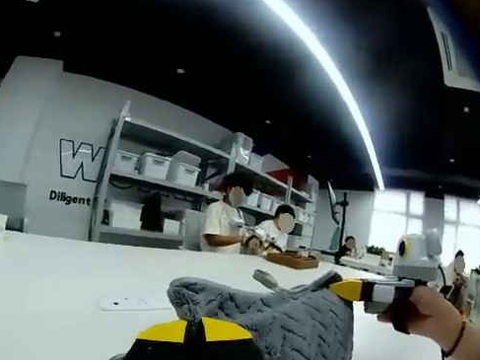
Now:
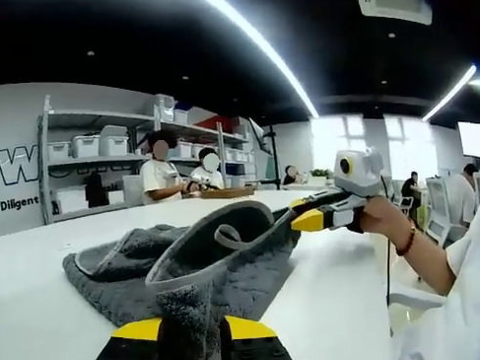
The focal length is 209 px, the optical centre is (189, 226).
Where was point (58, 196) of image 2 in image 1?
[112, 207]
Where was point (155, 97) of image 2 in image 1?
[235, 135]
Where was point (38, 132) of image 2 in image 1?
[109, 135]
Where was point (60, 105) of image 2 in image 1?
[138, 115]
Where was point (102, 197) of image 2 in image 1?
[157, 223]
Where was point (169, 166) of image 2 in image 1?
[237, 213]
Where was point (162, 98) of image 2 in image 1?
[241, 137]
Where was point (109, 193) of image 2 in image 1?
[165, 220]
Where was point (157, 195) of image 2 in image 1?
[214, 240]
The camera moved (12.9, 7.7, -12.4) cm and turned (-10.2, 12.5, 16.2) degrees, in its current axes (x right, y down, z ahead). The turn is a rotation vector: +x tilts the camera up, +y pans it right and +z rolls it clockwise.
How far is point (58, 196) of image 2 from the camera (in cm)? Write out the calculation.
In image 1: (112, 207)
Lens distortion: too large to triangulate
Depth ≈ 195.4 cm
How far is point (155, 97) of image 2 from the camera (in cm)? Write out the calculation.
In image 1: (235, 135)
Lens distortion: too large to triangulate
Depth ≈ 267.7 cm
